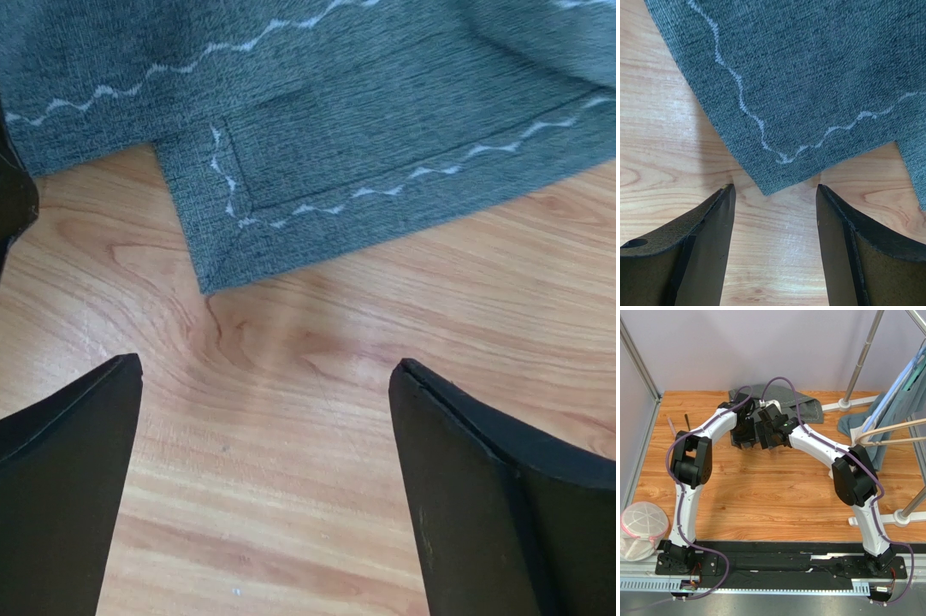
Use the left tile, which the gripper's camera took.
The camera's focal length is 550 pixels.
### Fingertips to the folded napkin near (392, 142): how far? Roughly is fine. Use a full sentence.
Distance from the claw tips to the folded napkin near (392, 142) is estimated at 107 millimeters.

